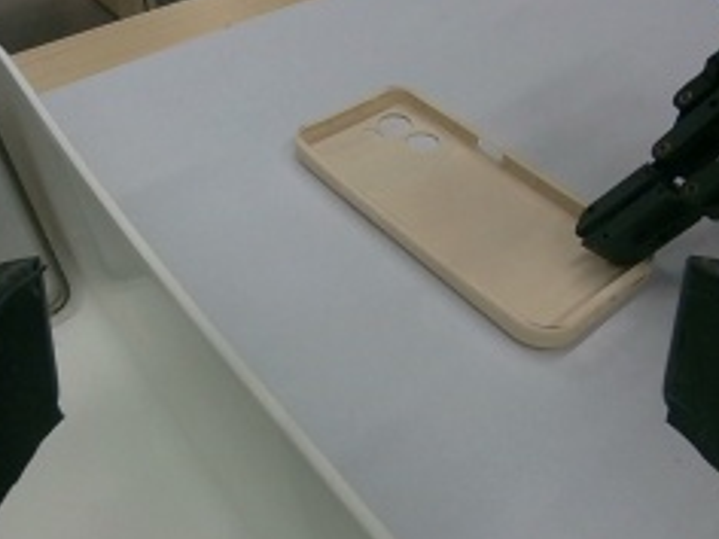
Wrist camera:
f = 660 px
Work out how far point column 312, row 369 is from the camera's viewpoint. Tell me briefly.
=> Depth: 25 cm.
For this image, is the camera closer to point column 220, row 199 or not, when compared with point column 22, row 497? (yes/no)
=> no
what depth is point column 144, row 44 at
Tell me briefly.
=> Roughly 46 cm.
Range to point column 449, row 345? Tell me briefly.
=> 26 cm or so.
